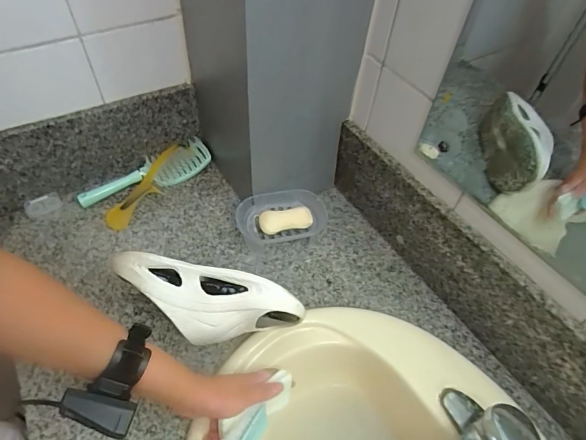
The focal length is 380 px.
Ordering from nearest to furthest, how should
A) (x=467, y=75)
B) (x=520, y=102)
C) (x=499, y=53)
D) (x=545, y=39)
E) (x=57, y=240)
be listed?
(x=57, y=240), (x=520, y=102), (x=467, y=75), (x=499, y=53), (x=545, y=39)

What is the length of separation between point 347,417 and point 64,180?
616mm

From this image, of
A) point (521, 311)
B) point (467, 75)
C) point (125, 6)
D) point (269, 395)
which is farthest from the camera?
point (467, 75)

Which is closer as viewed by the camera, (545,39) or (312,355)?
(312,355)

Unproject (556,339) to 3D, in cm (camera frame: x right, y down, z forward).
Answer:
(32.0, 14.5, 47.3)

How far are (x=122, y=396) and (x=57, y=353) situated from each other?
79mm

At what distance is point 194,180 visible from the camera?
744 millimetres

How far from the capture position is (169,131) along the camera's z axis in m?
0.732

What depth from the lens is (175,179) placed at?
73.2 centimetres

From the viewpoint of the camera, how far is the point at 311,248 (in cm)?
67.1

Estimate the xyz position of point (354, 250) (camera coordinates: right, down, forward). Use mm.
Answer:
(107, 53, 676)

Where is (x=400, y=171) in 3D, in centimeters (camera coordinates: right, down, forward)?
(16.5, -7.5, 59.8)

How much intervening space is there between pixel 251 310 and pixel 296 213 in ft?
0.742

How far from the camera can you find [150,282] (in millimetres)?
503

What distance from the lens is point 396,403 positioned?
1.750 ft

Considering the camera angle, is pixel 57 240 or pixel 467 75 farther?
pixel 467 75

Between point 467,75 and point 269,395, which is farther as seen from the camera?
point 467,75

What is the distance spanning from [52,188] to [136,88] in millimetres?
236

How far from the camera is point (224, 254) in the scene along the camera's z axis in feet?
2.124

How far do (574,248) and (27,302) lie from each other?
1.802 ft

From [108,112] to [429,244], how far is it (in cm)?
56.7

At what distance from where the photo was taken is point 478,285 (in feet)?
1.798

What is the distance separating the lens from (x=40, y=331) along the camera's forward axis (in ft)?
1.137
